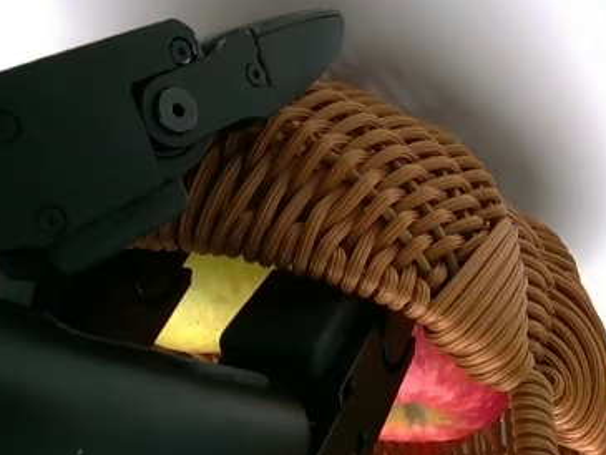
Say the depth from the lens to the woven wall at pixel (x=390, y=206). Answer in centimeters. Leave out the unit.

12.2

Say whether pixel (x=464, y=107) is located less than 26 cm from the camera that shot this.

yes

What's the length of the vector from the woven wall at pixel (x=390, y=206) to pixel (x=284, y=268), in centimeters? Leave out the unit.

2.3

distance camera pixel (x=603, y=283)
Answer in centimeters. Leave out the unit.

25.9

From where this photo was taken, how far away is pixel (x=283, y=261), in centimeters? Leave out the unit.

11.6

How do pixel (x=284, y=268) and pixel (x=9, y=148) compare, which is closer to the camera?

pixel (x=9, y=148)

